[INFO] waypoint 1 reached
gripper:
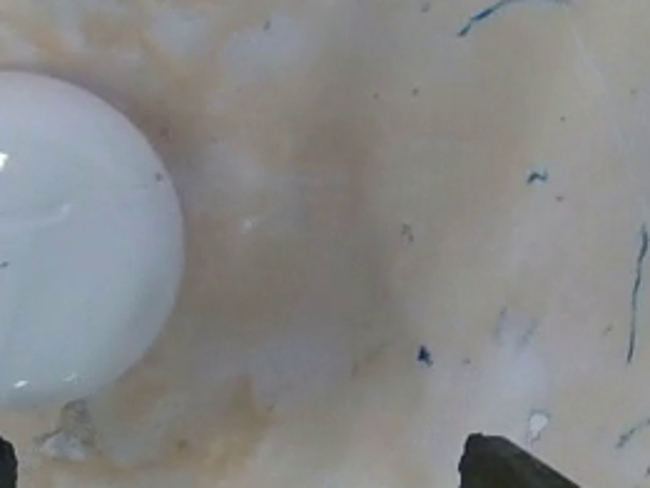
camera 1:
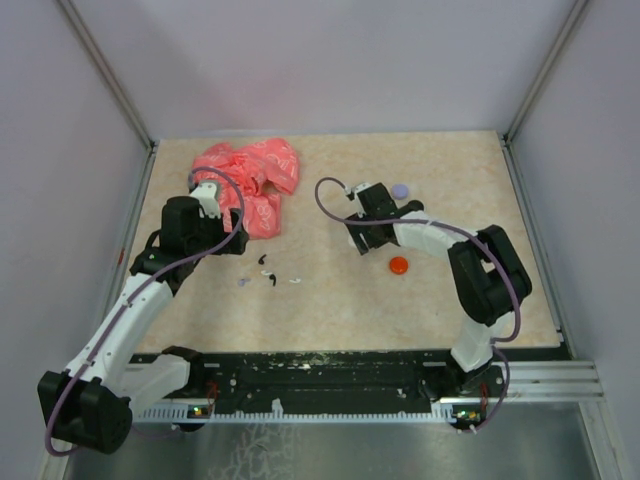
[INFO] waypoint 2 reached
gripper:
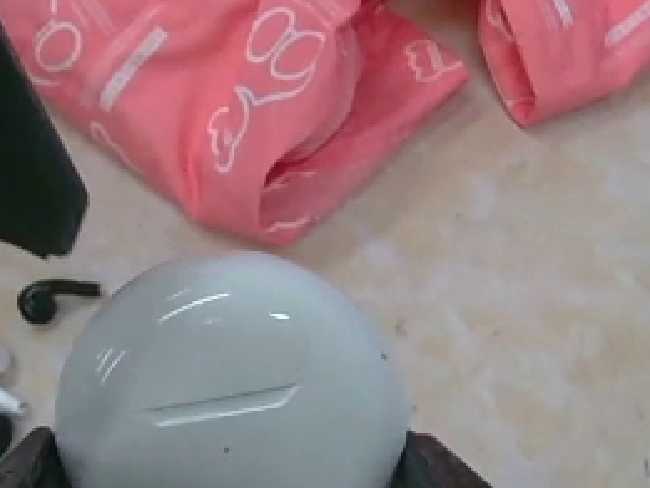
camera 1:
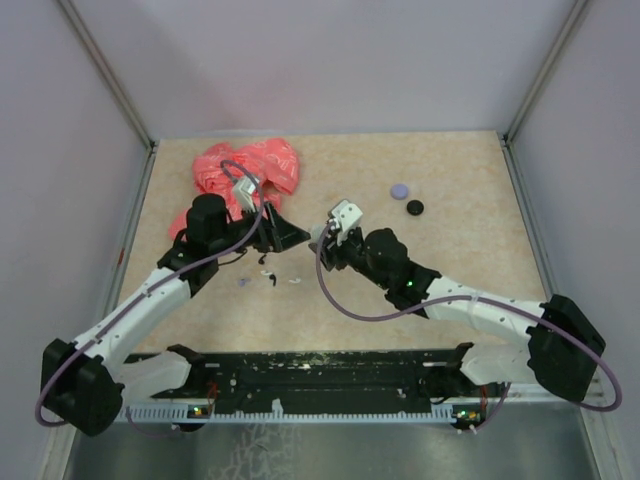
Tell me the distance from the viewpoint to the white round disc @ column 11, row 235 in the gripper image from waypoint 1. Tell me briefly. About 0.138m.
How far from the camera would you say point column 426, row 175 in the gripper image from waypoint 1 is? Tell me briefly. Roughly 0.162m from the viewpoint.
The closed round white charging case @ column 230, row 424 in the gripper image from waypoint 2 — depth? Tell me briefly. Around 0.126m.
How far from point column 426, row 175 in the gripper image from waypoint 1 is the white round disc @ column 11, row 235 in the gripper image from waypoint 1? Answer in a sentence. The distance is about 0.067m.
